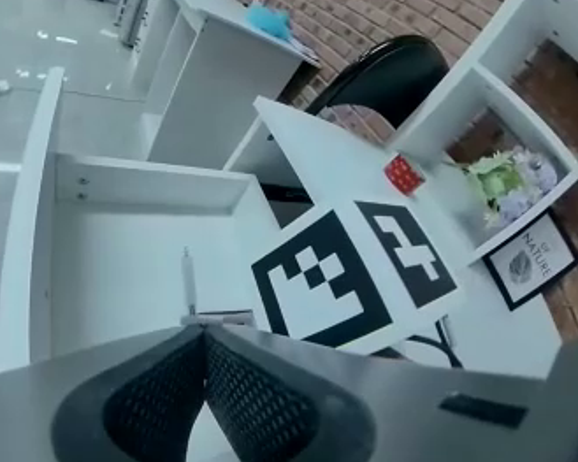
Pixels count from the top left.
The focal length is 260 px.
(1) Estimate the camera's range to the spot at pixel 422,104. No need to be exact.
Solution: 53 cm
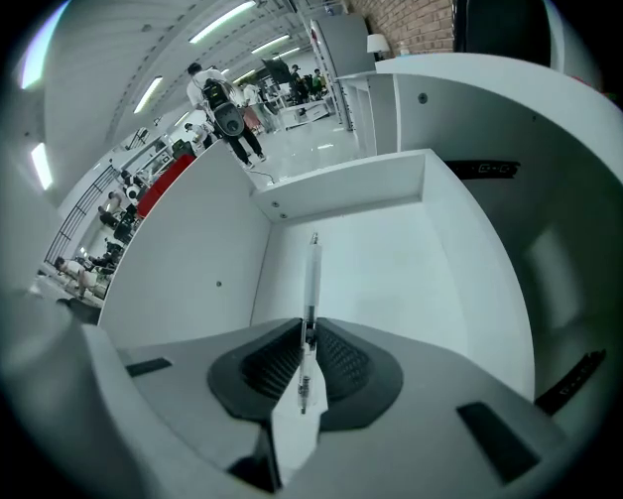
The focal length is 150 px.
(2) Estimate the camera's range to the drawer floor at 393,264. No need to be exact.
Solution: 18 cm
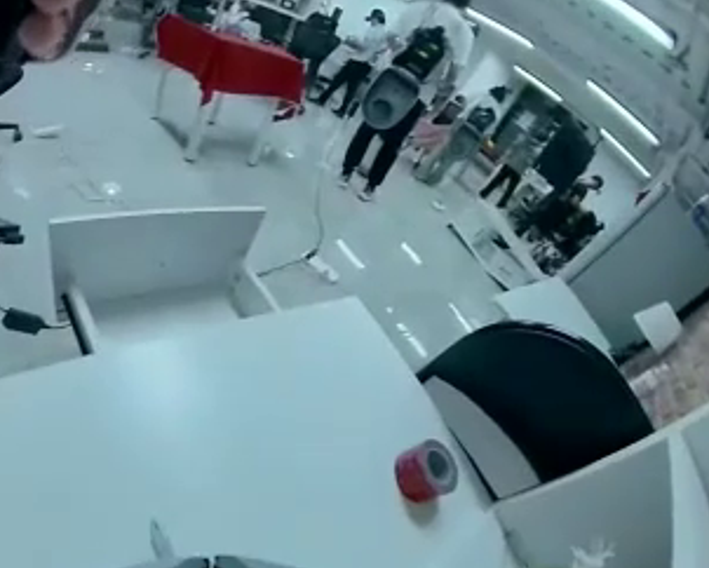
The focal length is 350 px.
(3) Estimate the camera's range to the tape roll at 423,475. No need to be exact.
Solution: 36 cm
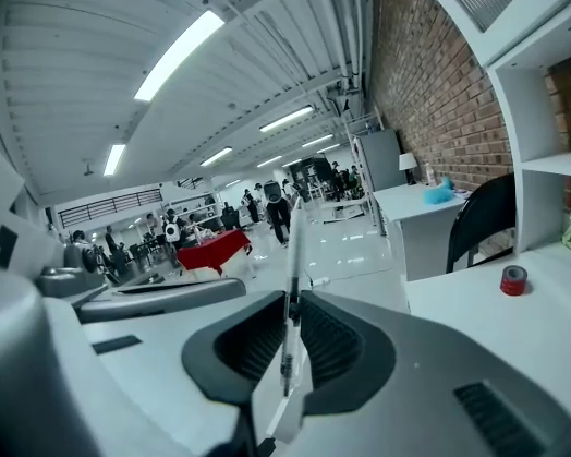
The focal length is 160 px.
(4) Estimate the camera's range to the spot at pixel 304,145. No need to be exact.
Solution: 362 cm
